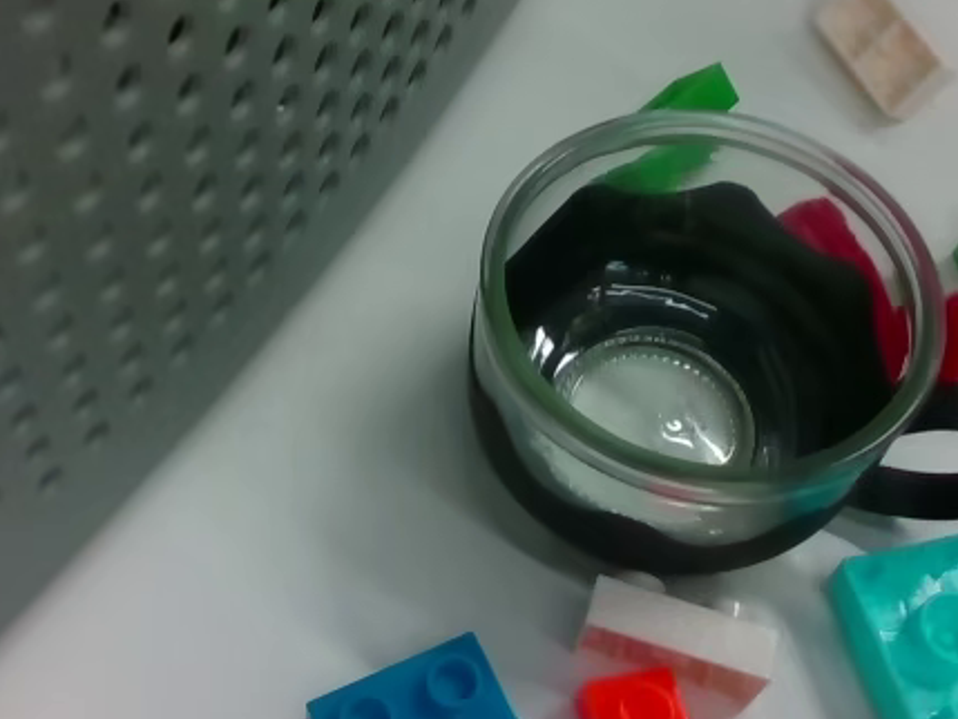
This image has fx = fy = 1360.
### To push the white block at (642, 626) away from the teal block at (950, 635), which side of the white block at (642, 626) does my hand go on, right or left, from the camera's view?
Right

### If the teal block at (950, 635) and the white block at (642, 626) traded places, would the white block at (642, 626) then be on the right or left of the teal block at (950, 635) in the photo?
Right

